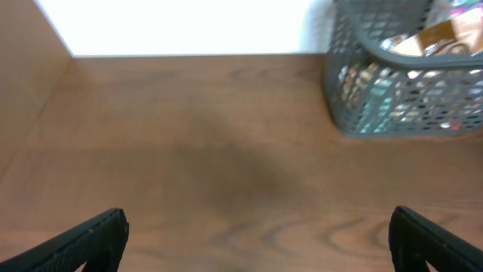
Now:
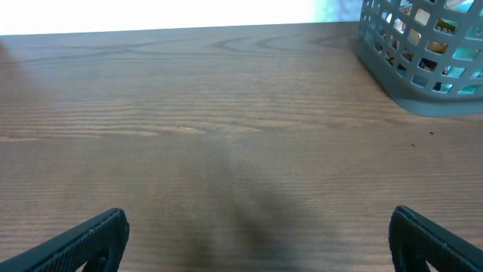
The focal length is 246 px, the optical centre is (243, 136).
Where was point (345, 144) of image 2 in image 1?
[302, 155]
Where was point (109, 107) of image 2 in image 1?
[171, 126]
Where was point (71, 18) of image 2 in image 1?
[126, 46]
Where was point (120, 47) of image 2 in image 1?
[165, 73]
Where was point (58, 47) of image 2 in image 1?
[122, 71]
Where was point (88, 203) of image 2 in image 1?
[177, 184]
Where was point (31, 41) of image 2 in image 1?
[100, 64]
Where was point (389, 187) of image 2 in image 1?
[318, 179]
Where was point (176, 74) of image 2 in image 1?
[208, 101]
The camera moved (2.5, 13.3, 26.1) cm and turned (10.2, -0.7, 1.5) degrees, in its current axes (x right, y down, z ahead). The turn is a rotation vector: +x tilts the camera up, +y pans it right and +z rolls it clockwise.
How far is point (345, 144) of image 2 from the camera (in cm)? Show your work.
Same point in image 1: (302, 155)
Lens distortion: small
Without the rotation = (302, 155) rotated by (-10.2, 0.7, -1.5) degrees = (308, 199)
Parallax in y = 199 - 144 = 55 px
Pixels from centre = 199 - 136 = 63 px
Depth = (focal length · move down - pixels from centre · move ahead) / parallax = (246 · 13.3 - 63 · 26.1) / 55 = (3271.8 - 1644.3) / 55 = 1627.5 / 55 = 29.6 cm
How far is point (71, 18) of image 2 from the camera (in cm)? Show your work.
Same point in image 1: (126, 46)
Lens distortion: small
Without the rotation = (126, 46) rotated by (-10.2, 0.7, -1.5) degrees = (133, 96)
Parallax in y = 96 - 18 = 78 px
Pixels from centre = 96 - 136 = -40 px
Depth = (focal length · move down - pixels from centre · move ahead) / parallax = (246 · 13.3 - (-40) · 26.1) / 78 = (3271.8 - (-1044)) / 78 = 4315.8 / 78 = 55.3 cm
